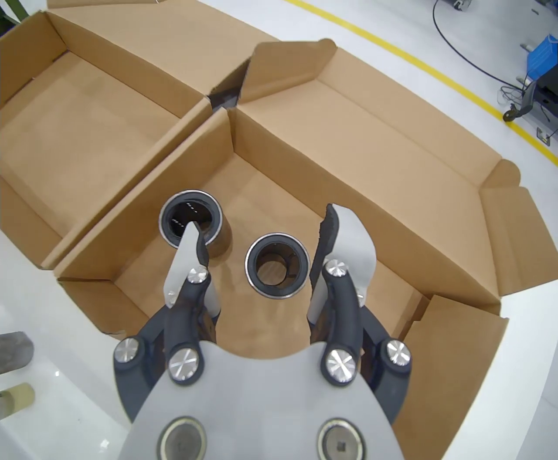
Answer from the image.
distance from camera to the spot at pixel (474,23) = 150.3 cm
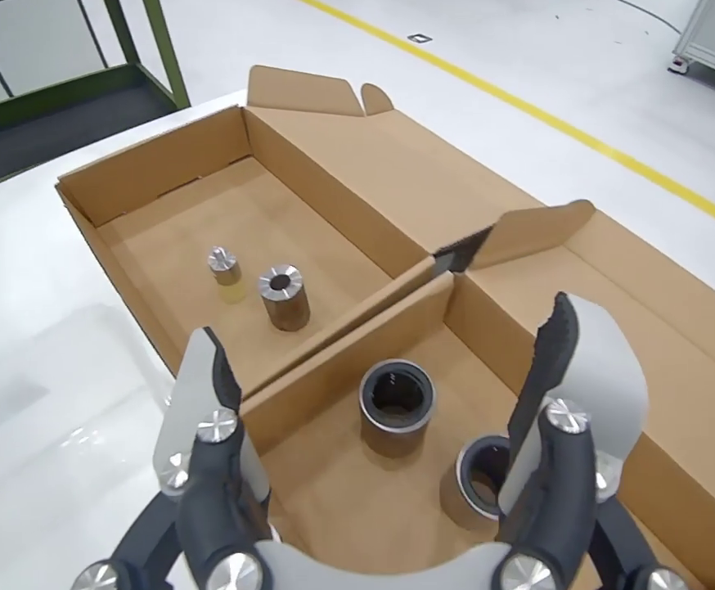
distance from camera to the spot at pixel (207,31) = 231.4 cm
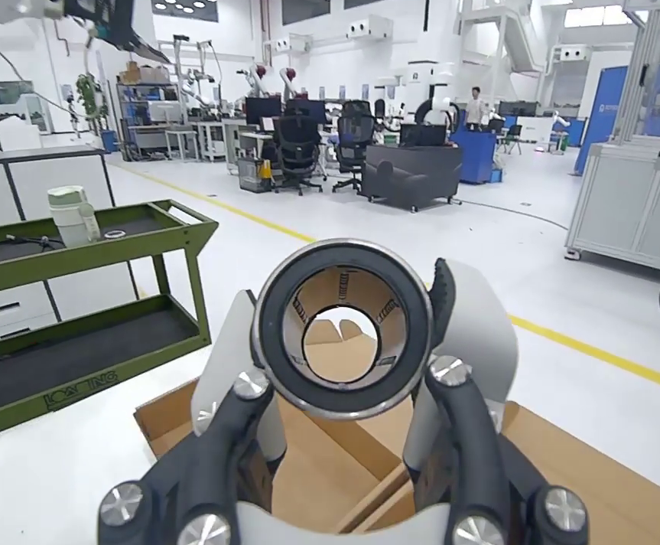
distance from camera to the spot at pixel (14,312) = 174.3 cm
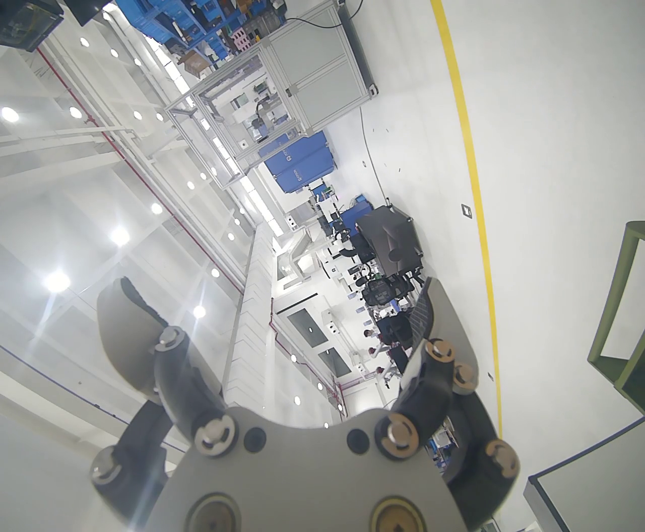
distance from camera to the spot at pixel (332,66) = 195.7 cm
